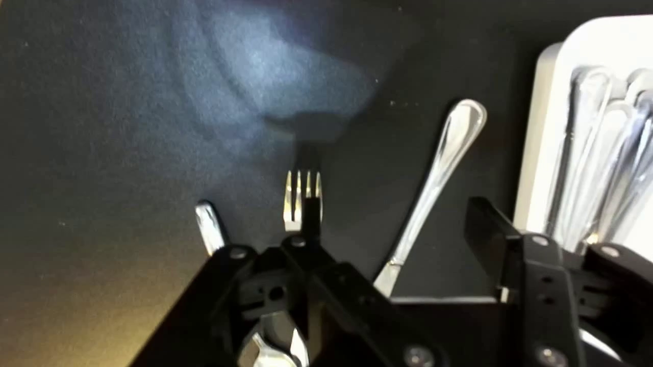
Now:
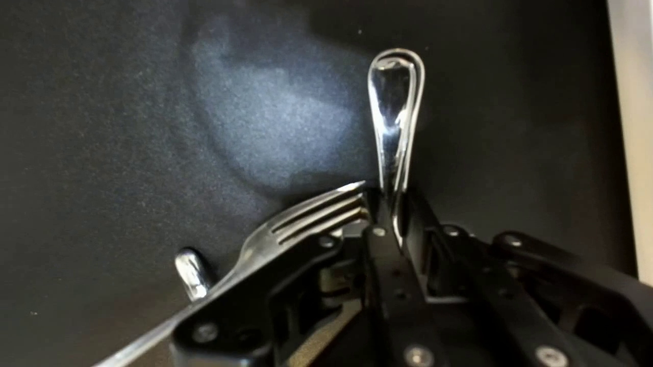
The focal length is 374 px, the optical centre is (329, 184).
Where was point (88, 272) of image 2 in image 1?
[119, 202]
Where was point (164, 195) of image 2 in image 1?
[200, 158]
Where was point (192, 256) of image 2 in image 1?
[209, 208]
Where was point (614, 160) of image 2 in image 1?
[510, 206]
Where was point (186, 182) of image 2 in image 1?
[221, 153]
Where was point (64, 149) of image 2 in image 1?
[128, 104]
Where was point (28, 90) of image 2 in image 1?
[110, 52]
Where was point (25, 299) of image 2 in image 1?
[56, 211]
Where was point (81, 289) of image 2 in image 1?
[109, 213]
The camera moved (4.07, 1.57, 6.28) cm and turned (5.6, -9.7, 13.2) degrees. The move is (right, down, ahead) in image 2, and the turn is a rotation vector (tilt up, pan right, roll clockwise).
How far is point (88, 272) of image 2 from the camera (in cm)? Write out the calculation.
Match in image 1: (119, 202)
Lens distortion: small
Without the rotation = (119, 202) rotated by (-5.6, 9.7, -13.2) degrees = (206, 274)
Disparity in x = 206 - 88 = 118 px
Pixels from centre = 206 - 329 = -123 px
Depth = (focal length * move right - pixels from centre * move ahead) / disparity = (374 * 4.07 - (-123) * 6.28) / 118 = (1522.18 - (-772.44)) / 118 = 2294.62 / 118 = 19.4 cm
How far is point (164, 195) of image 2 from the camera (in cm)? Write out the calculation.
Match in image 1: (200, 158)
Lens distortion: small
Without the rotation = (200, 158) rotated by (-5.6, 9.7, -13.2) degrees = (269, 217)
Disparity in x = 269 - 164 = 105 px
Pixels from centre = 269 - 329 = -60 px
Depth = (focal length * move right - pixels from centre * move ahead) / disparity = (374 * 4.07 - (-60) * 6.28) / 105 = (1522.18 - (-376.8)) / 105 = 1898.98 / 105 = 18.1 cm
